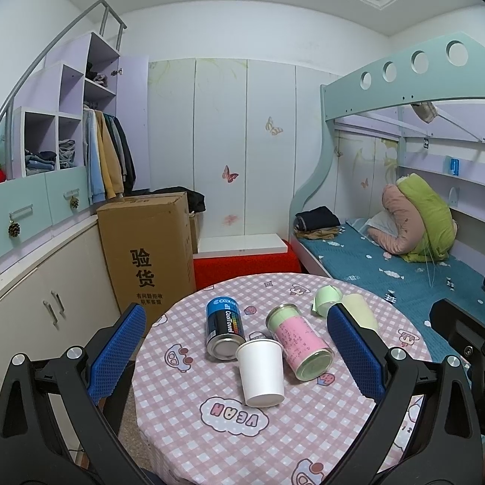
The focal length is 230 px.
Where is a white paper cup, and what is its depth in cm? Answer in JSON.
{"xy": [259, 356], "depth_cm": 28.7}
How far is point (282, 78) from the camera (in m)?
1.459
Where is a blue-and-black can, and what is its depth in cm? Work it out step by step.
Location: (224, 322)
Edges: (207, 328), (243, 328)
Span in pixels = 243 − 207 = 36 px
Actual span ≈ 5.9 cm
Depth = focal length × actual span / span in pixels = 230 × 5.9 / 36 = 37.7 cm
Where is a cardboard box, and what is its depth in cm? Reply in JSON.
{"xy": [146, 231], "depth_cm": 104.0}
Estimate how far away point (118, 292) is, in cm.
115.6
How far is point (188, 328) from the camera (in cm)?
43.2
